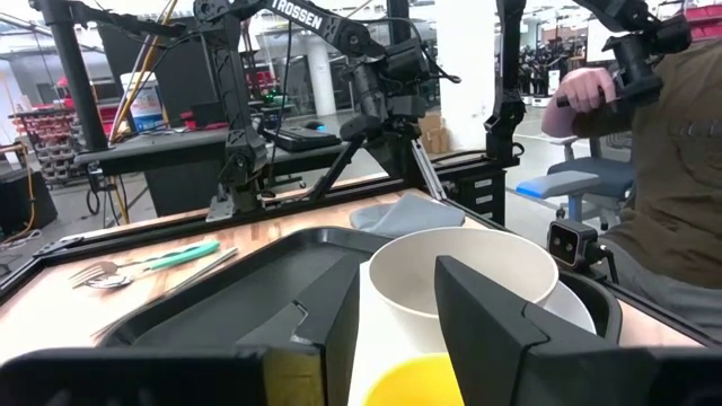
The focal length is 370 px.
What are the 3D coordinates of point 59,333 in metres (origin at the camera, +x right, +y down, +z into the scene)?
(-0.384, 0.159, 0.455)

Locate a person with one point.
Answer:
(666, 169)

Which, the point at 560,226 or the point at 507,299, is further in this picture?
the point at 560,226

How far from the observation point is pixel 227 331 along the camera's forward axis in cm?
40.6

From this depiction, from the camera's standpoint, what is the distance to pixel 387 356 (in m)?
0.34

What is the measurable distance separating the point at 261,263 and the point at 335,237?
0.416 ft

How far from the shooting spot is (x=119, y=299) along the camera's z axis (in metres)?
0.52

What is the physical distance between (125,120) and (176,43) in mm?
348

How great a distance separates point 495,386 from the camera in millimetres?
68

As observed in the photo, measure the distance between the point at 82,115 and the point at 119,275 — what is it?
65.9cm

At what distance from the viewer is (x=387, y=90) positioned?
627 mm

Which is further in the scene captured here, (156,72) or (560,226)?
(156,72)

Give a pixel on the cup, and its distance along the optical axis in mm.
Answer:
(417, 384), 207 mm

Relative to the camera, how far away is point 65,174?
4.26 meters

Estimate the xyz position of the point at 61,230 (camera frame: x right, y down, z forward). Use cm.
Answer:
(-279.0, 22.0, 332.8)

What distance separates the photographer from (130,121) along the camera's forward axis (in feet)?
4.20

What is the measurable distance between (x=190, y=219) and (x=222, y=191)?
0.293 feet

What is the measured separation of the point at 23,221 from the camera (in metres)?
3.51

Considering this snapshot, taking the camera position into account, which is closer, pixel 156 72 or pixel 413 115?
pixel 413 115
